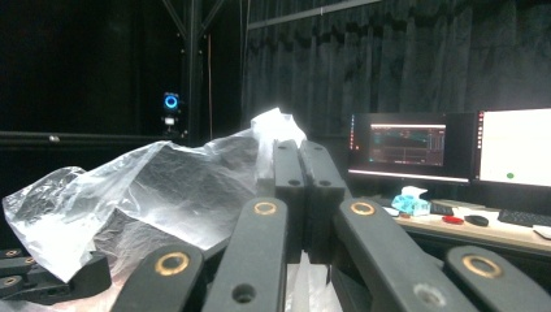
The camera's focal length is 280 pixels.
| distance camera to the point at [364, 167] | 1.59 m |
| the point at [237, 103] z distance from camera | 1.57 m |
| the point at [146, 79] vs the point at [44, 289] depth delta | 1.23 m |
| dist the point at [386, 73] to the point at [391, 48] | 0.16 m |
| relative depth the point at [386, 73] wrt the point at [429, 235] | 0.90 m |
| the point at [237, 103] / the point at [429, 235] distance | 1.11 m |
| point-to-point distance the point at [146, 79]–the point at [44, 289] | 1.40 m |
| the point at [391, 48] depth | 1.86 m |
